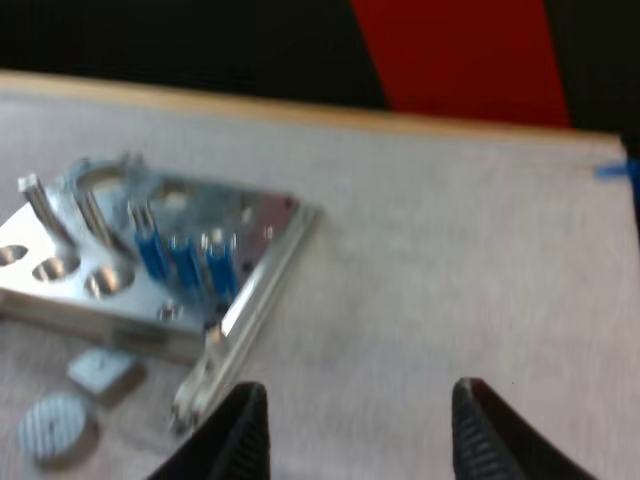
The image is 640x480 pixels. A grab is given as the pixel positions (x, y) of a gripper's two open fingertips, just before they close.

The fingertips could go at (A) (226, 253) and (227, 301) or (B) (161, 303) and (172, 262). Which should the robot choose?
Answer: A

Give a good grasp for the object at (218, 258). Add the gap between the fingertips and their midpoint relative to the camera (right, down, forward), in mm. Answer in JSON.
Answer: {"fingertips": [[228, 296], [233, 257]], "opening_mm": 43, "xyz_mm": [-76, 21, 479]}

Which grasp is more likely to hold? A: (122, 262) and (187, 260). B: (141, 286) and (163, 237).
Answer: B

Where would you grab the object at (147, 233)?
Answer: [[135, 283], [173, 240]]

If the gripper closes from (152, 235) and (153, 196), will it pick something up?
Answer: No

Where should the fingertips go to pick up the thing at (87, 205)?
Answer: [[72, 212], [113, 226]]

